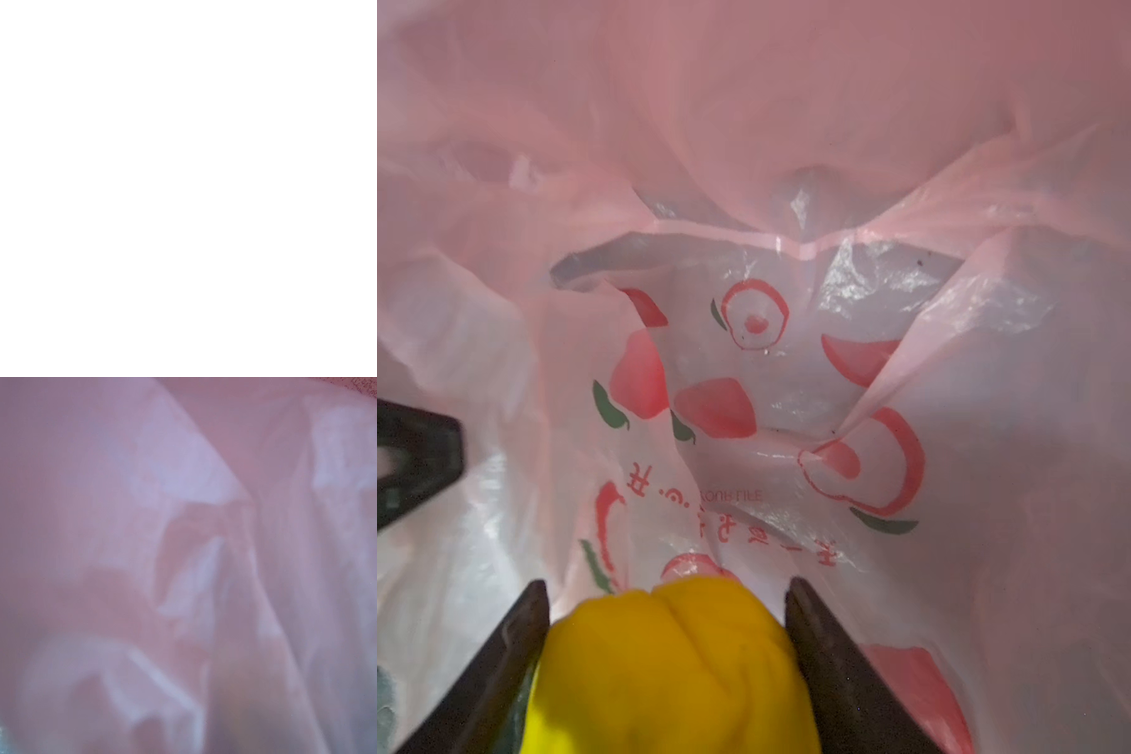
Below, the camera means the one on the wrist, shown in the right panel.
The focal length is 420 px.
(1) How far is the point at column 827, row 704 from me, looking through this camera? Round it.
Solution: 8 cm.
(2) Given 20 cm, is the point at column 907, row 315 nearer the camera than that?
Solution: Yes.
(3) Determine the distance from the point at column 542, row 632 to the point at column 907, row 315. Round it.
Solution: 14 cm.
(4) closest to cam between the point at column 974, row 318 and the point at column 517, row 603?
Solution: The point at column 517, row 603.
